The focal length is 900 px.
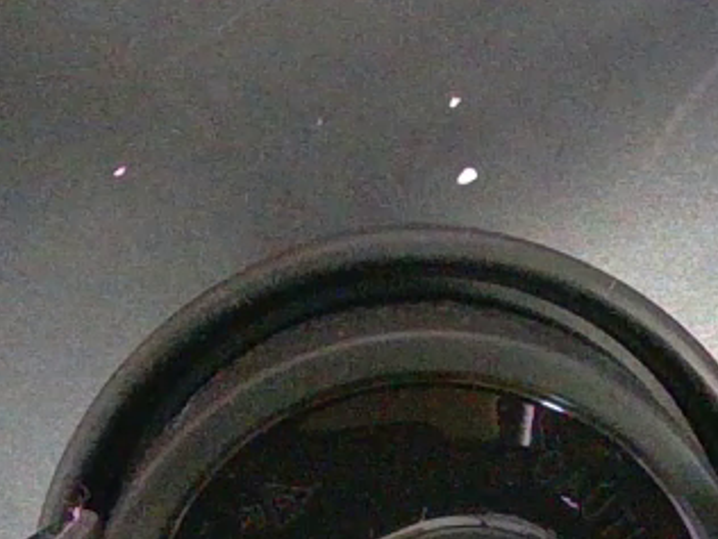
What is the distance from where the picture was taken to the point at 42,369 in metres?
0.213

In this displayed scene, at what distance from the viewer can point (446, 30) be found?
208 millimetres

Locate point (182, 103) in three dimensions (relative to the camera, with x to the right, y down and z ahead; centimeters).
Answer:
(-4.0, -3.8, 21.0)

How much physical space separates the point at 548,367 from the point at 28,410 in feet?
0.523

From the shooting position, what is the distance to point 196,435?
0.088 metres

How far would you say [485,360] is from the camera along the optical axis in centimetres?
8.8

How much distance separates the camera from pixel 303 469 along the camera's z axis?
0.090 m

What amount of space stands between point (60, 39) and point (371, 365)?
0.153 m

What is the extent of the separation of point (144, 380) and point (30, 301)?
0.124m

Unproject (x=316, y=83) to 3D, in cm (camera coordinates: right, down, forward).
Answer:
(-0.9, -4.3, 20.9)

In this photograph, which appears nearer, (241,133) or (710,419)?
(710,419)

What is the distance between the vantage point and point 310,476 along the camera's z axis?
0.090m

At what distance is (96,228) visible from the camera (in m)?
0.211

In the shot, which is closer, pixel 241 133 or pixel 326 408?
pixel 326 408

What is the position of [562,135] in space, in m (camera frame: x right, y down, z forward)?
(0.048, -0.032, 0.209)

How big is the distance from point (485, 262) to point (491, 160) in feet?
0.376

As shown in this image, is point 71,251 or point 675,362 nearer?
point 675,362

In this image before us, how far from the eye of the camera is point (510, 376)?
0.287 ft

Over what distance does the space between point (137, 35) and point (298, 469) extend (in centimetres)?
14.8

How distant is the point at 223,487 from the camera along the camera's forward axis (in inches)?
3.52

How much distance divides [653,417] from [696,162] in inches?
5.39
